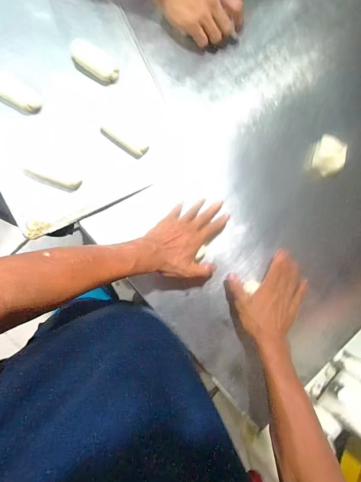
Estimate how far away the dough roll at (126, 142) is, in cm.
46.7
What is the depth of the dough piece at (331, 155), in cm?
51.4
